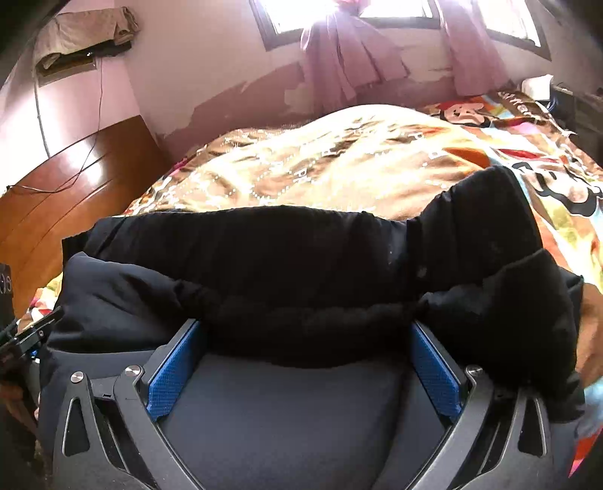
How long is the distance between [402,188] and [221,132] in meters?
1.265

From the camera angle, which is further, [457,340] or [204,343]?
[204,343]

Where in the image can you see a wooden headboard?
(56, 200)

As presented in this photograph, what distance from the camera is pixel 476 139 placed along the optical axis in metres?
0.254

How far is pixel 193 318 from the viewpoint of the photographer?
114mm

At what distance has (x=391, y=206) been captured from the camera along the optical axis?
0.640ft

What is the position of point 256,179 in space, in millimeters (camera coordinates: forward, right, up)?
(418, -87, 141)

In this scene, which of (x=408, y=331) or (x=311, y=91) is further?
(x=311, y=91)

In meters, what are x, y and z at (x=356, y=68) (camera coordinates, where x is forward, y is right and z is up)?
(0.759, 0.237, 0.814)

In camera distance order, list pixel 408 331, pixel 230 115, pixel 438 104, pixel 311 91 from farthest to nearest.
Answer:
pixel 230 115, pixel 311 91, pixel 438 104, pixel 408 331

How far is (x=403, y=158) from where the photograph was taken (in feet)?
0.847

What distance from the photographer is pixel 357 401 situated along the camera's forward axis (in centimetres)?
8.4

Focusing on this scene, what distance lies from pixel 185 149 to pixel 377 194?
1428 millimetres

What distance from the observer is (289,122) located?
3.495 ft

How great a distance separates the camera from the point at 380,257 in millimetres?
104

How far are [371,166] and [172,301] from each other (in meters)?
0.271

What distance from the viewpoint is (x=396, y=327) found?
10.1 cm

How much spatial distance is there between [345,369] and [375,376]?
1.5cm
